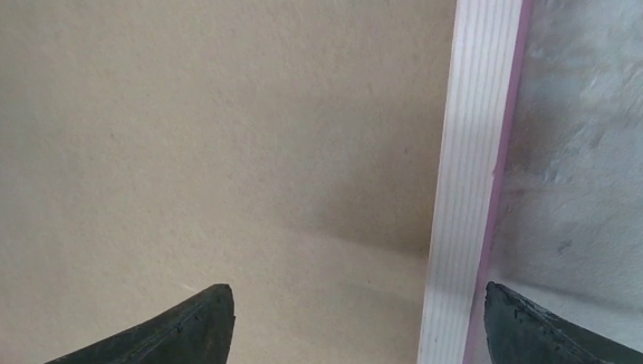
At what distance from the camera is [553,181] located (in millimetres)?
136

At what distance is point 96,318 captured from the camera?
276 mm

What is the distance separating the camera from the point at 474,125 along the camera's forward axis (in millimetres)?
133

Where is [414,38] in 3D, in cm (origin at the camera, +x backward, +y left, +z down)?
(-14.1, -2.7, -4.2)

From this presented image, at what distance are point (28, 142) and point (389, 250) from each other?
18.8 centimetres

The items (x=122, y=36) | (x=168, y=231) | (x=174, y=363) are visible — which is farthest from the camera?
(x=168, y=231)

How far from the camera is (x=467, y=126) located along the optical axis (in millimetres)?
134

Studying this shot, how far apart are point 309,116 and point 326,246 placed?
0.05 m

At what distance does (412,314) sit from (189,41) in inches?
5.06

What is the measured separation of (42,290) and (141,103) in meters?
0.16

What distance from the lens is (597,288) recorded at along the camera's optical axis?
5.50 inches

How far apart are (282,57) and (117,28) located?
7.4cm

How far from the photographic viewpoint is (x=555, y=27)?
0.12 m

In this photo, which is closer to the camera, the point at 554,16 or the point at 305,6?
the point at 554,16

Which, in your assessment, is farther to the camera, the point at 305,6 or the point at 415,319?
the point at 415,319

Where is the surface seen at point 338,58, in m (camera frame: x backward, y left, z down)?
(-0.154, -0.005, -0.039)

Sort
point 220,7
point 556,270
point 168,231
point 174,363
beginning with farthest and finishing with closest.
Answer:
1. point 168,231
2. point 220,7
3. point 556,270
4. point 174,363

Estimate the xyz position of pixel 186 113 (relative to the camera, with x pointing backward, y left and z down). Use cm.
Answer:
(-19.2, 5.2, -2.6)

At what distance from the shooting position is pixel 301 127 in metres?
0.17

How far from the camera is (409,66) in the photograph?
144mm

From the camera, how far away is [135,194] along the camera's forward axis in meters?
0.22

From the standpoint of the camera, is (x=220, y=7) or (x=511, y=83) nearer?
(x=511, y=83)

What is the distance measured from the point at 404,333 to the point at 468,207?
6.4 cm
